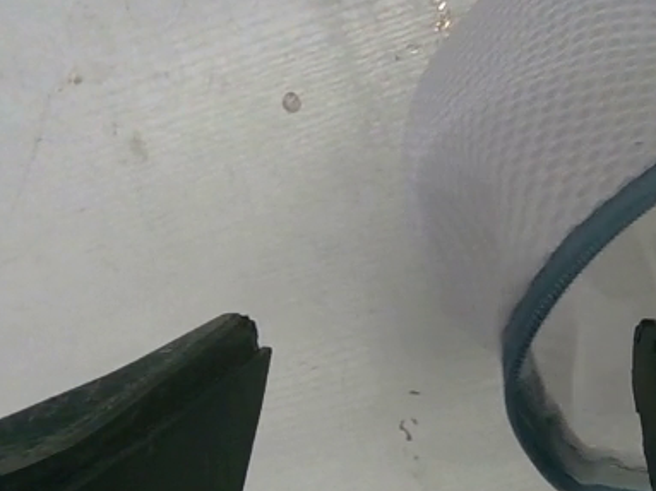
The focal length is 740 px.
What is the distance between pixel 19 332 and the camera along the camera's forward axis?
307 millimetres

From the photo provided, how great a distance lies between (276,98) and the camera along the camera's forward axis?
0.271 meters

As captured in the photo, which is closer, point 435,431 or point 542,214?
point 542,214

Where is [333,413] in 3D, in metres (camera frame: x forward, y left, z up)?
(0.291, -0.003, -0.065)

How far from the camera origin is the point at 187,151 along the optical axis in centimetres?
28.1

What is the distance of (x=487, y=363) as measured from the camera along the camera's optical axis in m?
0.276

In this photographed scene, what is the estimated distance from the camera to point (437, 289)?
0.274m

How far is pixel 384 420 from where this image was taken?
11.32 inches

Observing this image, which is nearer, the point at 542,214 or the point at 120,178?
the point at 542,214

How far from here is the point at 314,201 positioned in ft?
0.906

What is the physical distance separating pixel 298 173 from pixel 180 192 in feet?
0.145

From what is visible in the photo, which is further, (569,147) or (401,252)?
(401,252)

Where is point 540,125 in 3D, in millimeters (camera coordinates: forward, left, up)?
(146, -43, 24)

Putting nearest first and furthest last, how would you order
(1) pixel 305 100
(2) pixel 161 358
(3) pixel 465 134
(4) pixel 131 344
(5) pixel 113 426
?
(5) pixel 113 426 < (2) pixel 161 358 < (3) pixel 465 134 < (1) pixel 305 100 < (4) pixel 131 344

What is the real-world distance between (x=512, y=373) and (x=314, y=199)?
15.2 centimetres

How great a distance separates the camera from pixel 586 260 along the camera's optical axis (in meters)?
0.129

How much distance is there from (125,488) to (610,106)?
0.352 ft

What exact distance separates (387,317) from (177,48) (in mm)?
122

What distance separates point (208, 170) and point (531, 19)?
14.7 cm

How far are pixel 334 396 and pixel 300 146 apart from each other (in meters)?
0.096

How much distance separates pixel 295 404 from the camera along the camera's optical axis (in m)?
0.293

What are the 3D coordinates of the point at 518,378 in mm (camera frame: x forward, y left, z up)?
(136, -36, -25)

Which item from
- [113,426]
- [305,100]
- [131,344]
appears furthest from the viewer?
[131,344]
